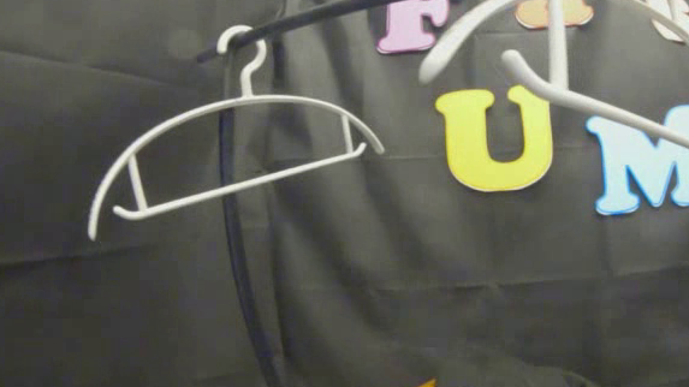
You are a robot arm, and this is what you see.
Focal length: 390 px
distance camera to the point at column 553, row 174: 83.9cm
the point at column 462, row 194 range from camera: 91.3cm
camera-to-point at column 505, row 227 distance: 85.7cm
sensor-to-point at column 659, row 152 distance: 72.3cm
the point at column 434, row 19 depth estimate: 104.6cm
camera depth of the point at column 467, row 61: 99.8cm
